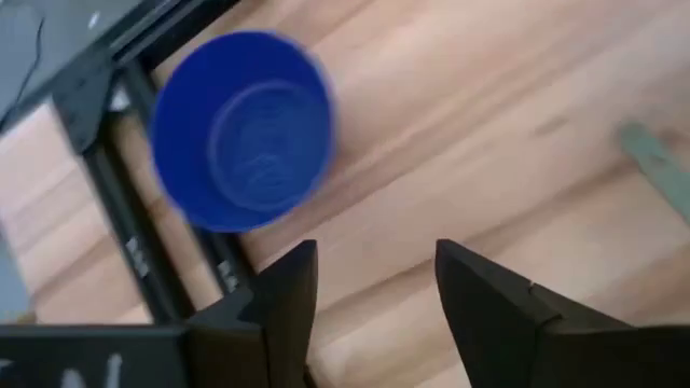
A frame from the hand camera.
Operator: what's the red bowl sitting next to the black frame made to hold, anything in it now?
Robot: The bowl is blue, not red, and it looks empty.
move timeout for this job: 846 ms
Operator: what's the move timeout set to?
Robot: 846 ms
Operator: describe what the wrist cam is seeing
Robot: A black two-finger gripper is over a wood-grain surface with a blue bowl by some black framing on the left and a greenish strip-like object at the right edge.
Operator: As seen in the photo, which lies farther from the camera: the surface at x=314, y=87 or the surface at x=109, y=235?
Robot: The surface at x=109, y=235
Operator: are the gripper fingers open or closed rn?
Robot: open
